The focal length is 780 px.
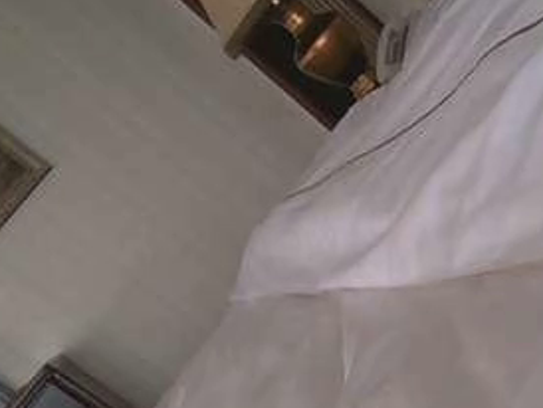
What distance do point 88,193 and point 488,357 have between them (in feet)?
10.691

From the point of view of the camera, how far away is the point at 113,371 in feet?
11.237

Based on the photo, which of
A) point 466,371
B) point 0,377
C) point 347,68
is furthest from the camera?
point 0,377

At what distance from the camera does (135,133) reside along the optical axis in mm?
3567

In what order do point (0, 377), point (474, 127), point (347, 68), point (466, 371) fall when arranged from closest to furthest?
point (466, 371)
point (474, 127)
point (347, 68)
point (0, 377)

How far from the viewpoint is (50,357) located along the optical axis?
3.393 m

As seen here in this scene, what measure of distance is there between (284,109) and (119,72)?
71.8cm

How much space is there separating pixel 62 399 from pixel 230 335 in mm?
1913

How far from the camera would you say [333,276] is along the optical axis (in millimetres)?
877

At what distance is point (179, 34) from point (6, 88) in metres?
0.747

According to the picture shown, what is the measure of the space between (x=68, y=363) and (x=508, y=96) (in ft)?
10.435

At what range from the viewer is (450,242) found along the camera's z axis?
528 millimetres

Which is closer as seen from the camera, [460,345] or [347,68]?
[460,345]

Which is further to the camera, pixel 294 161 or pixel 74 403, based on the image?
pixel 294 161

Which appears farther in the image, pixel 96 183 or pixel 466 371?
pixel 96 183

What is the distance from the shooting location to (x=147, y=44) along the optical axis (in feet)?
11.890

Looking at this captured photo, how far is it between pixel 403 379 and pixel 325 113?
320.7 centimetres

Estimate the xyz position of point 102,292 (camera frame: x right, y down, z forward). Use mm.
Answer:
(-712, 388, 3462)

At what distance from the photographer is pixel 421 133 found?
0.690 meters

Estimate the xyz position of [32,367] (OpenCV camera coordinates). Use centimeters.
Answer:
(-98.7, 69.3, 338.0)

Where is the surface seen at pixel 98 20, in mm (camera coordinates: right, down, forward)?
(-714, -761, 3607)

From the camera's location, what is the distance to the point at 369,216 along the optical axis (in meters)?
0.740

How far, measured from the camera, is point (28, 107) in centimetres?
351.5
